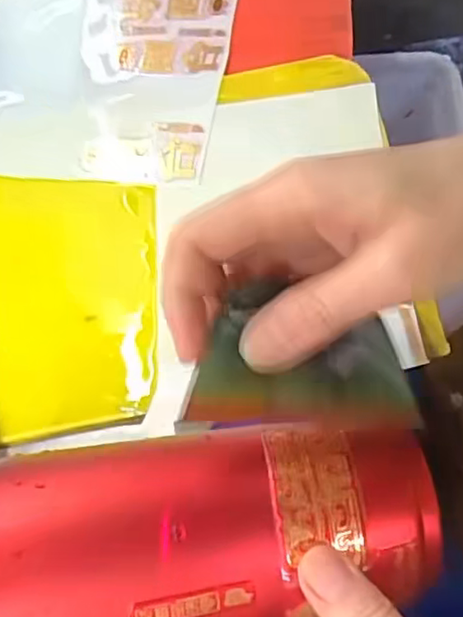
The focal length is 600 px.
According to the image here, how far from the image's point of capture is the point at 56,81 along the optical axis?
47.4 centimetres

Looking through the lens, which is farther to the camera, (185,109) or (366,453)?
(185,109)

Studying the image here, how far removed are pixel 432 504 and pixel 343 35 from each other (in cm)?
36.1

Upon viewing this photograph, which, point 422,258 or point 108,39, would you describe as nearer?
point 422,258

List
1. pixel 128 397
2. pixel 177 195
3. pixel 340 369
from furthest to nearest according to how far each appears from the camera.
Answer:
pixel 177 195 > pixel 128 397 > pixel 340 369

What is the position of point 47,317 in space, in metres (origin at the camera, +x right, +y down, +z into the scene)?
(-0.118, 0.006, 0.404)

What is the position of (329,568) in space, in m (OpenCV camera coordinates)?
(0.034, 0.088, 0.199)

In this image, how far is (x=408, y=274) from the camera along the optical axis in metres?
0.20

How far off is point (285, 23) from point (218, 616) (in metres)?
0.42

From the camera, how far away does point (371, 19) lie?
1.50 m

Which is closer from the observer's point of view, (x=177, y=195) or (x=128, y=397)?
(x=128, y=397)

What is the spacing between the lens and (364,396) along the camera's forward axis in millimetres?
224

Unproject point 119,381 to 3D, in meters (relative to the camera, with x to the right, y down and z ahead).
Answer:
(-0.067, 0.045, 0.372)

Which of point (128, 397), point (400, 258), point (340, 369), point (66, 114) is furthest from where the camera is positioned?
point (66, 114)

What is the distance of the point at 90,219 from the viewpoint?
423mm

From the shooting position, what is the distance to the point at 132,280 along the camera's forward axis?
399 millimetres

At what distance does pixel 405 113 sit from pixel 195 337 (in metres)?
1.01

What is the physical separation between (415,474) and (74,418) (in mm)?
217

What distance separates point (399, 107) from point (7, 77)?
798 millimetres

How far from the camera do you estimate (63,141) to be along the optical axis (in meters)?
0.45

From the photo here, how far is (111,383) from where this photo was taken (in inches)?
14.70

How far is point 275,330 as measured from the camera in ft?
0.69

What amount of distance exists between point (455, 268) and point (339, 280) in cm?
4.0
